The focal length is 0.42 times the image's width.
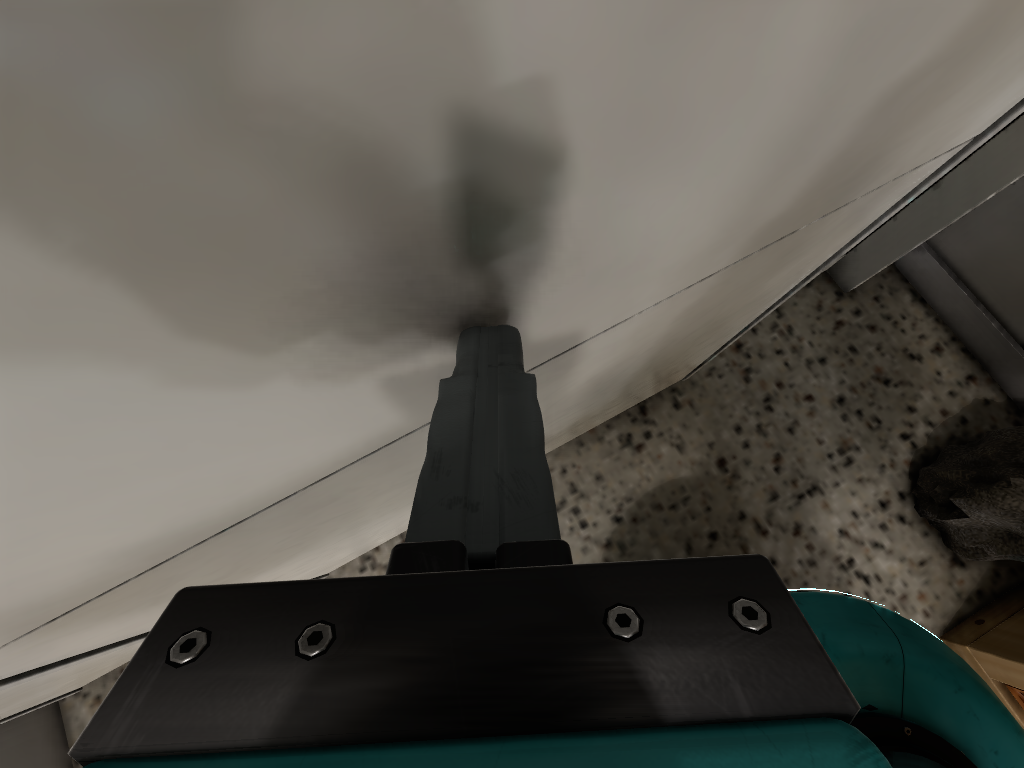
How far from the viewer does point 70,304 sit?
7.6cm

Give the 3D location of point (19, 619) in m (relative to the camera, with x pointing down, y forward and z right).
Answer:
(0.105, 0.203, -0.220)

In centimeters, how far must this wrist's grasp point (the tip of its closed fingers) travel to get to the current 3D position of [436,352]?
2.1

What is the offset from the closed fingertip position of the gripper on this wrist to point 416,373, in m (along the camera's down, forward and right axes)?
(0.010, 0.011, -0.030)

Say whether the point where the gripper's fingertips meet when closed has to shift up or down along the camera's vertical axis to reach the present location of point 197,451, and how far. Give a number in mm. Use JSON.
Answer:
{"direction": "down", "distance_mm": 35}

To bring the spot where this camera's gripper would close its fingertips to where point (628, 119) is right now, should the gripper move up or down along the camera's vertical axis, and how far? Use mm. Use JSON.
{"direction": "up", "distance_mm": 48}

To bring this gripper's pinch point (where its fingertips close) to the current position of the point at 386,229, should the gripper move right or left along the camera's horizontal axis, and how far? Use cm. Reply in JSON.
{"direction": "left", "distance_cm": 1.9}

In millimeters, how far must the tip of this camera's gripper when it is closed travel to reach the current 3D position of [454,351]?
18

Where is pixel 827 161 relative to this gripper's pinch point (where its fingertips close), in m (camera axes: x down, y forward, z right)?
(-0.083, 0.030, 0.144)

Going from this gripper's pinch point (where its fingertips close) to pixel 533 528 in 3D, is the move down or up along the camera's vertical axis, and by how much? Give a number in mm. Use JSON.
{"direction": "down", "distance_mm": 39}

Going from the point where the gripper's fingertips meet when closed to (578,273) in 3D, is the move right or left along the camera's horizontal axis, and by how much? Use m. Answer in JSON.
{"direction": "right", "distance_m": 0.033}

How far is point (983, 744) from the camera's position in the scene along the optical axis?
37.9 centimetres

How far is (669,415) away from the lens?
0.86m

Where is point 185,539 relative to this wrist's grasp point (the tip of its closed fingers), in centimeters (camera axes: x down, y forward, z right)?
(8.9, 5.2, -15.0)

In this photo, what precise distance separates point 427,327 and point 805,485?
895mm

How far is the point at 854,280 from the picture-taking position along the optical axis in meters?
0.88

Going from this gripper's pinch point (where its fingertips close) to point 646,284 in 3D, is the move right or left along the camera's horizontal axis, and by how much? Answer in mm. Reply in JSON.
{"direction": "right", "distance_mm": 74}

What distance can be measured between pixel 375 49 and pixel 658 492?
846 millimetres

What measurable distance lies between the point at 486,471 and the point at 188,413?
8.8 centimetres

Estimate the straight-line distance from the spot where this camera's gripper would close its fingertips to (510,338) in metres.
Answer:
0.02
